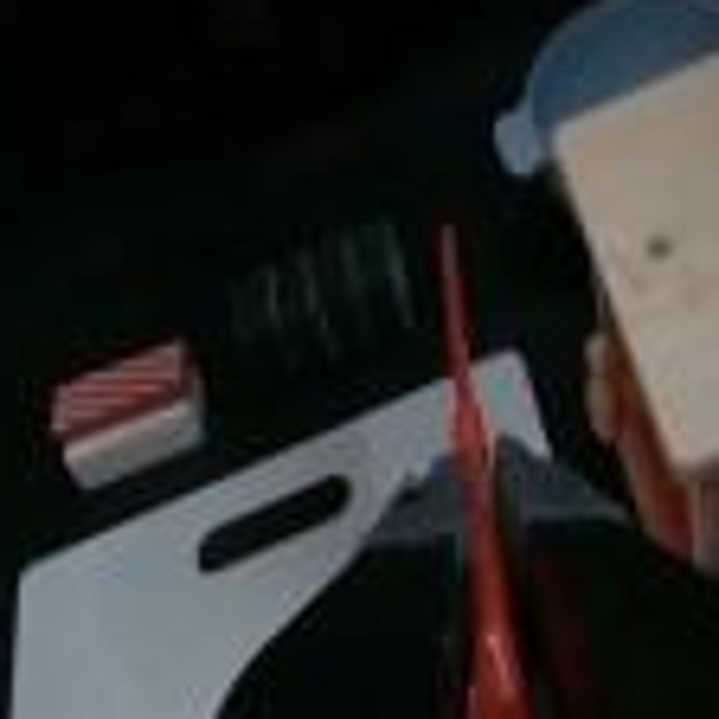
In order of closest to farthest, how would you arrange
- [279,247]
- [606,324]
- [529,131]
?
1. [606,324]
2. [529,131]
3. [279,247]

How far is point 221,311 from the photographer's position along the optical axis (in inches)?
24.99

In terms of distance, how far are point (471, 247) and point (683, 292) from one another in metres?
0.231

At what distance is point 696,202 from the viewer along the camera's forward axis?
0.392 m

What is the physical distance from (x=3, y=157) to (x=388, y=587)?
2.536 feet

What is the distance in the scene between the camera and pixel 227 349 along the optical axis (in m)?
0.613

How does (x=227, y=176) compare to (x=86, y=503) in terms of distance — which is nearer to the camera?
(x=86, y=503)

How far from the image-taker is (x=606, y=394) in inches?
17.96

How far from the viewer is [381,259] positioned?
0.551 m

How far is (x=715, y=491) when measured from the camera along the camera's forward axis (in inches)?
13.37

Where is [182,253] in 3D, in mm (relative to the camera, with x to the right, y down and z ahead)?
(-116, -52, 679)

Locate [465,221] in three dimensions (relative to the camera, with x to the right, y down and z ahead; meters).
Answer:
(0.064, -0.062, 0.606)

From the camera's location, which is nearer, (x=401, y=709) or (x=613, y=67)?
(x=401, y=709)

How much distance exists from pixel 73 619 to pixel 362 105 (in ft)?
1.072

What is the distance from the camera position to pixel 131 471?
58.1cm

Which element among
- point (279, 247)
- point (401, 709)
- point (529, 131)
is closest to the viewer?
point (401, 709)

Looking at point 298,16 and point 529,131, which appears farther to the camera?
point 298,16

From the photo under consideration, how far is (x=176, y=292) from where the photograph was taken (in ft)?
2.159

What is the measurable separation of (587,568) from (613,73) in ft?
1.699

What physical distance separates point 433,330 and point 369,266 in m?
0.048

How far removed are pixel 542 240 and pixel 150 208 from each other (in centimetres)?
29.2

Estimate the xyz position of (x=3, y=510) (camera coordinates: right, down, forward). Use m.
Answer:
(-0.207, 0.066, 0.601)

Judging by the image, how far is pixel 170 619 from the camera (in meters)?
0.517
